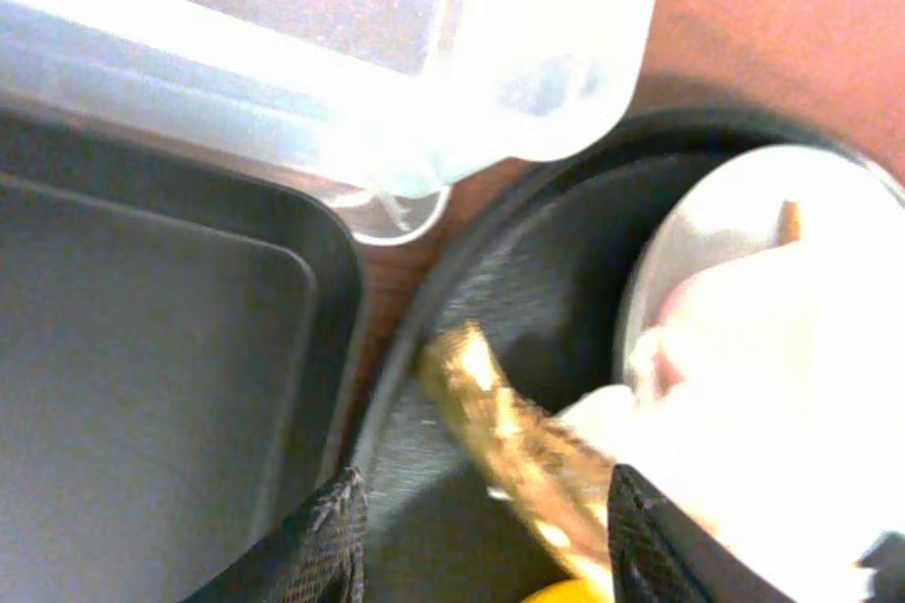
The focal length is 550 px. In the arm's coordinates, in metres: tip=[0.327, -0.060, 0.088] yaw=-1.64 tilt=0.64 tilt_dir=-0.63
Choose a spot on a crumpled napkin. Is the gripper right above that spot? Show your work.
Crumpled napkin: pixel (791, 402)
Where the gripper would land: (387, 422)
Gap right in the image ≈ 0.120 m
Gap up in the image ≈ 0.007 m
Image right, in the arm's axes = (cos(yaw), sin(yaw)) = (cos(-1.64), sin(-1.64)) = (-0.069, -0.998)
Image up, in the arm's axes = (-sin(yaw), cos(yaw)) = (0.998, -0.069)
Move = gap right · image right + gap up · image up = 0.120 · (-0.069, -0.998) + 0.007 · (0.998, -0.069) = (-0.001, -0.120) m
New position = tip + move = (0.327, -0.060) + (-0.001, -0.120) = (0.326, -0.180) m
Distance to move = √((-0.001)² + (-0.120)²) = 0.120 m
Lined up (within 0.02 m)? 0.120 ≥ 0.02, so no
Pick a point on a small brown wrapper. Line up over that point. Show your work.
Small brown wrapper: pixel (498, 426)
Where the gripper would land: (387, 422)
Gap right in the image ≈ 0.026 m
Gap up in the image ≈ 0.003 m
Image right, in the arm's axes = (cos(yaw), sin(yaw)) = (cos(-1.64), sin(-1.64)) = (-0.069, -0.998)
Image up, in the arm's axes = (-sin(yaw), cos(yaw)) = (0.998, -0.069)
Move = gap right · image right + gap up · image up = 0.026 · (-0.069, -0.998) + 0.003 · (0.998, -0.069) = (0.001, -0.026) m
New position = tip + move = (0.327, -0.060) + (0.001, -0.026) = (0.328, -0.086) m
Distance to move = √(0.001² + (-0.026)²) = 0.026 m
Lined up before the move (within 0.02 m)? 0.026 ≥ 0.02, so no
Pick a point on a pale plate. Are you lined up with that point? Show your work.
Pale plate: pixel (709, 218)
Where the gripper would land: (387, 422)
Gap right in the image ≈ 0.139 m
Gap up in the image ≈ 0.081 m
Image right, in the arm's axes = (cos(yaw), sin(yaw)) = (cos(-1.64), sin(-1.64)) = (-0.069, -0.998)
Image up, in the arm's axes = (-sin(yaw), cos(yaw)) = (0.998, -0.069)
Move = gap right · image right + gap up · image up = 0.139 · (-0.069, -0.998) + 0.081 · (0.998, -0.069) = (0.071, -0.144) m
New position = tip + move = (0.327, -0.060) + (0.071, -0.144) = (0.398, -0.204) m
Distance to move = √(0.071² + (-0.144)²) = 0.161 m
Lined up (within 0.02 m)? 0.161 ≥ 0.02, so no
